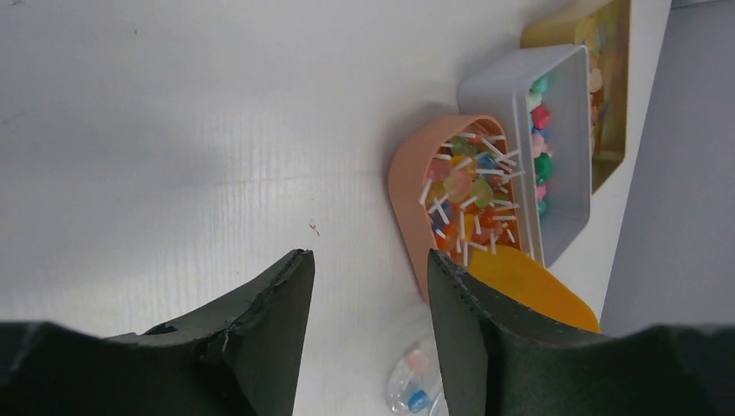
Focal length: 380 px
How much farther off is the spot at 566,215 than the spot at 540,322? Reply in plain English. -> The spot at 566,215 is farther from the camera than the spot at 540,322 by 34.2 cm.
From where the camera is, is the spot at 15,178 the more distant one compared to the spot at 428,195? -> No.
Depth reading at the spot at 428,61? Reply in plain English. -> The z-distance from the camera to the spot at 428,61 is 29.2 cm.
